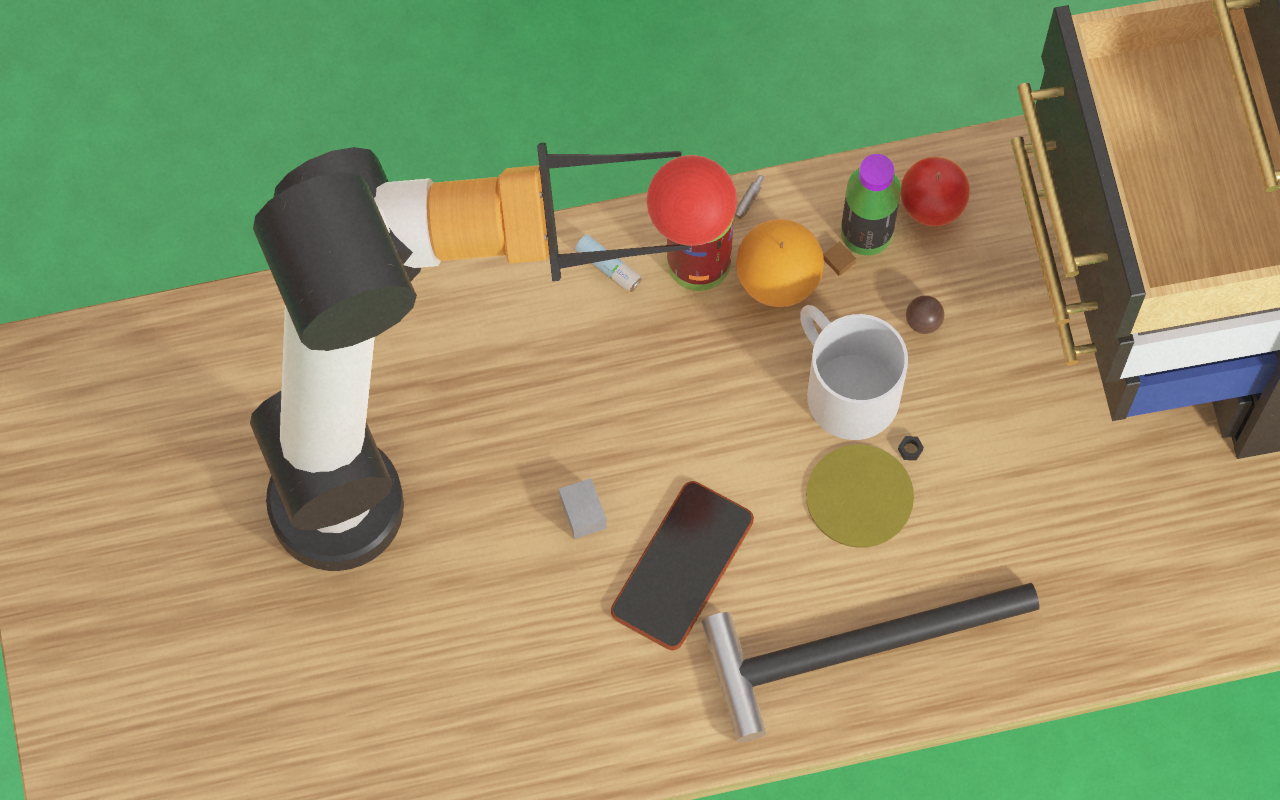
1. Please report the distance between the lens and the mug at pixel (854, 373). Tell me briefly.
Looks like 9.2 ft.
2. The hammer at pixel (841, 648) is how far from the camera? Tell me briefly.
Its depth is about 8.8 ft.
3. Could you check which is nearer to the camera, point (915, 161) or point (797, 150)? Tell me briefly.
The closer one is point (915, 161).
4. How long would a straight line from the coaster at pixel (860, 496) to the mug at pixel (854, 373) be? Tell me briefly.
About 0.4 ft, straight-line.
